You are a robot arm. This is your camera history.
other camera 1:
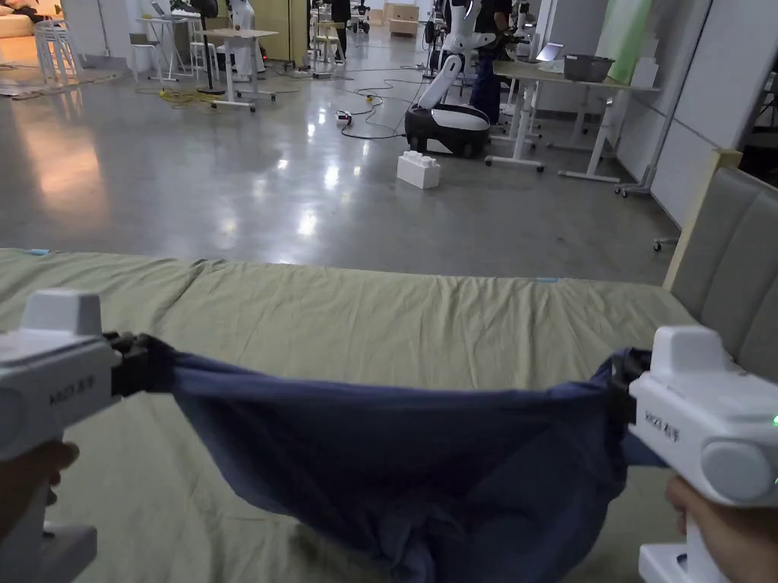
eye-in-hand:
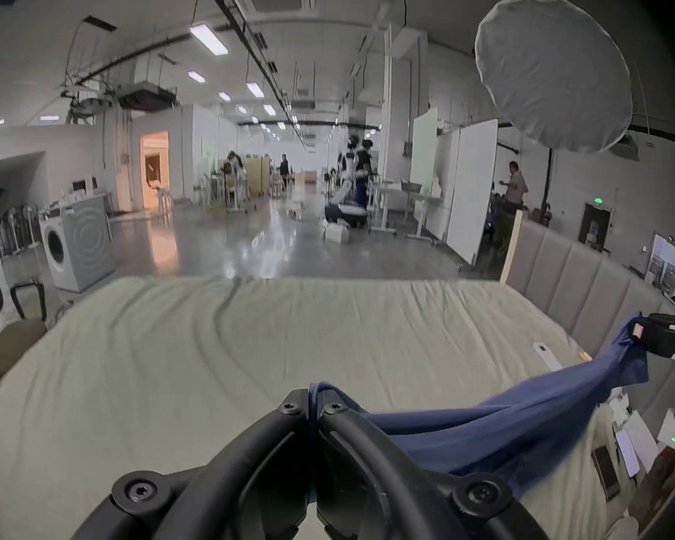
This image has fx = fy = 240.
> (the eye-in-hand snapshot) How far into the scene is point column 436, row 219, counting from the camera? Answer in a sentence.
From the lens, point column 436, row 219 is about 3.86 m away.
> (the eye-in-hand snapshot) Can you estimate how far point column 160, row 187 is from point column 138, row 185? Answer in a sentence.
Going straight from point column 138, row 185 to point column 160, row 187 covers 0.71 m.
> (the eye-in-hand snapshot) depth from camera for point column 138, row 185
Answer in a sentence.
The camera is separated from point column 138, row 185 by 5.19 m.
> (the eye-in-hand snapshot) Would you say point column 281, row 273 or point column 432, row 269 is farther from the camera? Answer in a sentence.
Of the pair point column 281, row 273 and point column 432, row 269, the one farther out is point column 432, row 269.
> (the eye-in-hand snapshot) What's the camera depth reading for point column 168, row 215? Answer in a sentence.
The estimated depth of point column 168, row 215 from the camera is 4.61 m.
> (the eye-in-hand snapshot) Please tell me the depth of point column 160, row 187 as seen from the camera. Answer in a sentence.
The distance from the camera to point column 160, row 187 comes out to 5.55 m.
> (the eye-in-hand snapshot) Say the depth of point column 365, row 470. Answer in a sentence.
The z-distance from the camera to point column 365, row 470 is 0.05 m.
